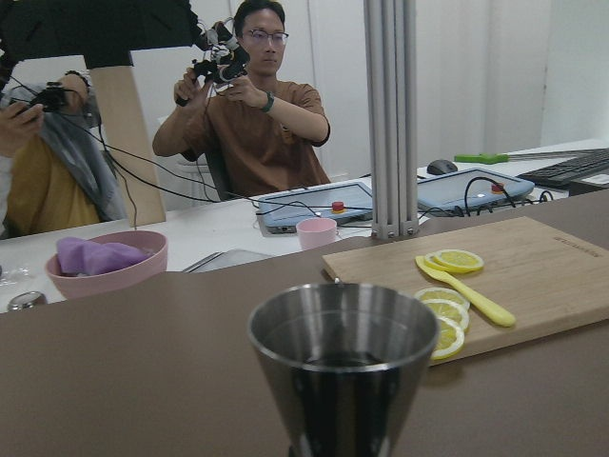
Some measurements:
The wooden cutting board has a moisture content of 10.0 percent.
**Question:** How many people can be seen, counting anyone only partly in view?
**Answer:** Two people

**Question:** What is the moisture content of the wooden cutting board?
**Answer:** 10.0 percent

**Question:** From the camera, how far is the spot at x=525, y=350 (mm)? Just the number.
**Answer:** 406

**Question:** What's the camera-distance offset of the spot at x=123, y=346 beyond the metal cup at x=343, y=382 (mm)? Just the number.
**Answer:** 339

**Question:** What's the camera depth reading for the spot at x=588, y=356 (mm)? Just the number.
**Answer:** 391

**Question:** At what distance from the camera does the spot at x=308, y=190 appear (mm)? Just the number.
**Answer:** 1184

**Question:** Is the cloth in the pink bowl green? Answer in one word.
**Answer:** No

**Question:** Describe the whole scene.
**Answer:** A shiny metal jigger stands in front on a brown surface, with a wooden cutting board holding lemon slices and a yellow utensil behind it. Further back, a white table holds a pink bowl with purple cloth, a pink cup, blue devices and a keyboard. A man in a brown shirt and glasses is holding a black device, and another person is partly visible at the left.

